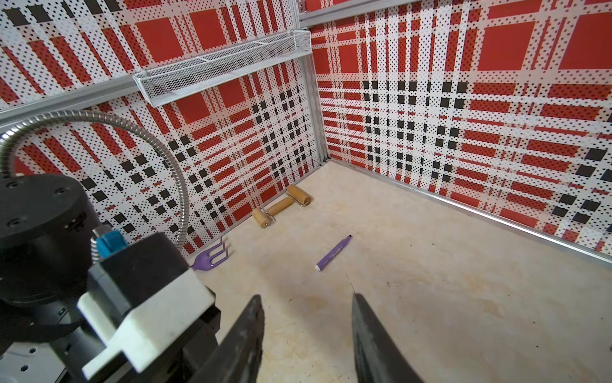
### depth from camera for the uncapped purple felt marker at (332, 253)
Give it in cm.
52cm

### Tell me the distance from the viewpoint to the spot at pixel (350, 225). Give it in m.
0.59m

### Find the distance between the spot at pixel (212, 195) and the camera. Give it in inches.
27in

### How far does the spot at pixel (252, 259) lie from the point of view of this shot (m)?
0.57m

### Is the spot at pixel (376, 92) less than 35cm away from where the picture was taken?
no

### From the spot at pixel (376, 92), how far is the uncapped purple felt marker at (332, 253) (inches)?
17in

